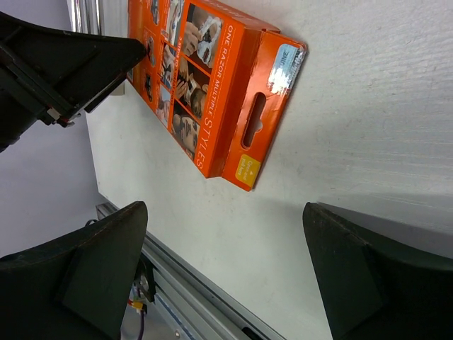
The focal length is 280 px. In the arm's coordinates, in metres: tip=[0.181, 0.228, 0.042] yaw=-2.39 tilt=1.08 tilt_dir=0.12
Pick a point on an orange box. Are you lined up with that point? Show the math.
Orange box: pixel (217, 72)
Going straight down, the gripper lands at: (275, 188)
Offset right in the image ≈ -0.027 m
Offset up in the image ≈ 0.068 m
Image right, in the arm's axes = (cos(yaw), sin(yaw)) = (cos(-2.39), sin(-2.39)) = (-0.731, -0.683)
Image up, in the arm's axes = (-sin(yaw), cos(yaw)) = (0.683, -0.731)
Move = offset right × image right + offset up × image up = -0.027 × (-0.731, -0.683) + 0.068 × (0.683, -0.731) = (0.066, -0.031) m
Target = tip + move = (0.181, 0.228) + (0.066, -0.031) = (0.247, 0.197) m
Length of the move = √(0.066² + (-0.031)²) = 0.073 m
Lined up (within 0.02 m)? 0.073 ≥ 0.02, so no
